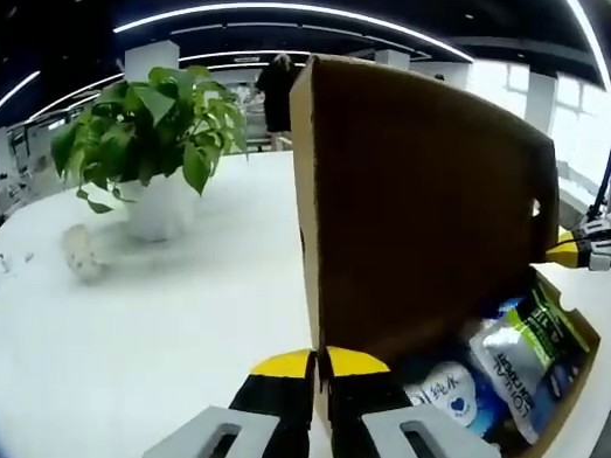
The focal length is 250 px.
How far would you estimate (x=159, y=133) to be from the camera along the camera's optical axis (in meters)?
0.277

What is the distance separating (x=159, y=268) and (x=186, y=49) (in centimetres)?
654.4

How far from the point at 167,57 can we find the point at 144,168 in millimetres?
5813

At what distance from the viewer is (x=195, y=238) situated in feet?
1.350

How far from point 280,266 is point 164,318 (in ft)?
0.594

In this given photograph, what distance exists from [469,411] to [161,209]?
19.33 inches

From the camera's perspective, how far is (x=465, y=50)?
3.547 meters

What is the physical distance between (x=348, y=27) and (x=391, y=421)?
19.927 feet

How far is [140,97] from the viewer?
21.8 cm

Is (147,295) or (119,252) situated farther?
(119,252)

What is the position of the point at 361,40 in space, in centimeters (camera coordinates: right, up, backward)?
(126.3, 461.1, -459.8)

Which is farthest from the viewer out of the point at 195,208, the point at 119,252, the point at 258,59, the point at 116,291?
the point at 258,59

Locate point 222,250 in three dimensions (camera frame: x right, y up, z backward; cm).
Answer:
(-13.5, -3.4, -38.4)

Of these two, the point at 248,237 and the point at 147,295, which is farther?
the point at 248,237

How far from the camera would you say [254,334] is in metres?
0.252

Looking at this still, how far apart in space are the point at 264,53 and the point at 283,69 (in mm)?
4158

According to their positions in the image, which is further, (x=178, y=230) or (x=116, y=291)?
(x=178, y=230)

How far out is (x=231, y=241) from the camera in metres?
0.409

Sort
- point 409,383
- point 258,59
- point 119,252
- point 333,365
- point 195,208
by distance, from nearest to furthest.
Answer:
point 333,365 → point 409,383 → point 119,252 → point 195,208 → point 258,59

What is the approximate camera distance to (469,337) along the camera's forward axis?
0.570 ft

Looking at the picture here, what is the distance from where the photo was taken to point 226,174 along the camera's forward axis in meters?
0.711

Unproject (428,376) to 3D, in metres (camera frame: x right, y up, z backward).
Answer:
(0.109, -0.133, -0.173)

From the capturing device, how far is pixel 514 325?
0.508 ft
